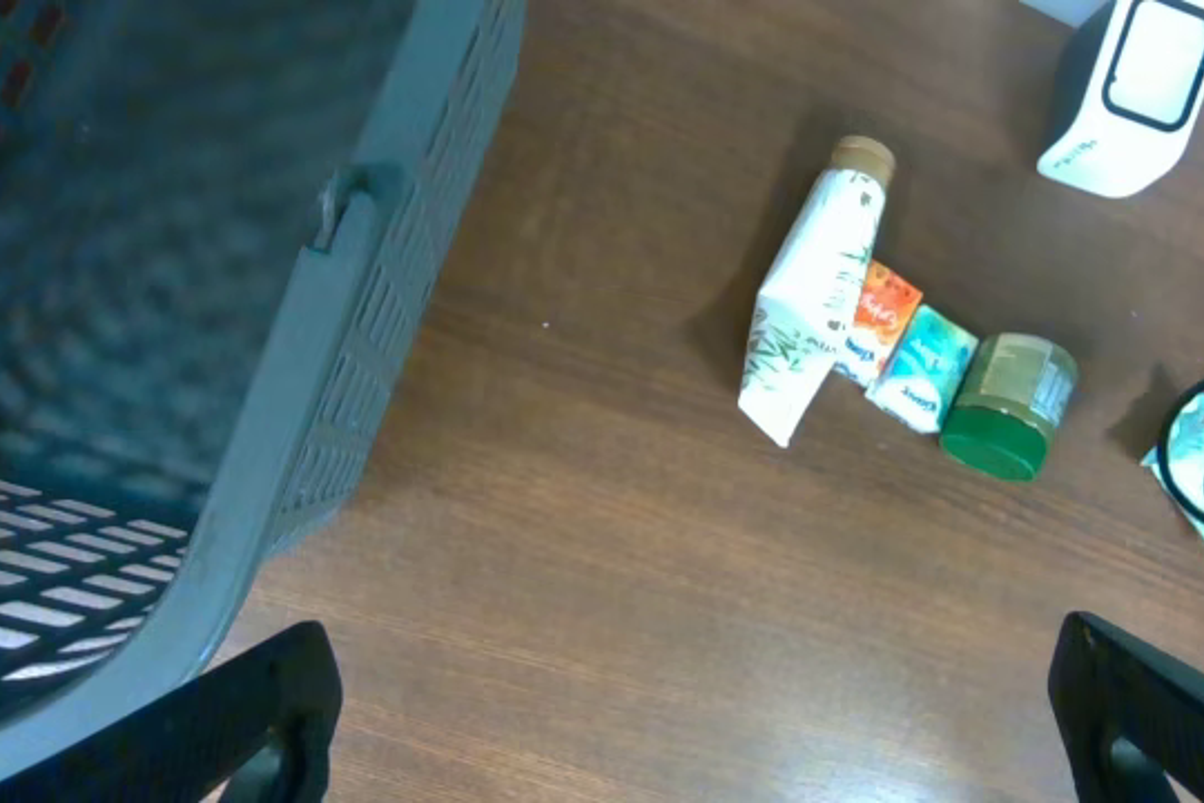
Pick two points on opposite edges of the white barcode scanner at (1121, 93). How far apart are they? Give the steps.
Physical span ≈ 10.2 cm
Edge pixels: (1058, 78), (1199, 112)
Apparent span = √((1199 − 1058)² + (112 − 78)²) = 145 px
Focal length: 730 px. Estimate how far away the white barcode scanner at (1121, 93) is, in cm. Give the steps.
Depth = focal length × physical span ÷ apparent span = 730 × 10.2 ÷ 145 = 51.4 cm
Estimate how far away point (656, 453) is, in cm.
47.5
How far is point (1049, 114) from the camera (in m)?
0.58
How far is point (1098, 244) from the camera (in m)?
0.57
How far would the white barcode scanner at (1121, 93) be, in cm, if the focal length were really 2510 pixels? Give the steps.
Depth = focal length × physical span ÷ apparent span = 2510 × 10.2 ÷ 145 = 176.6 cm
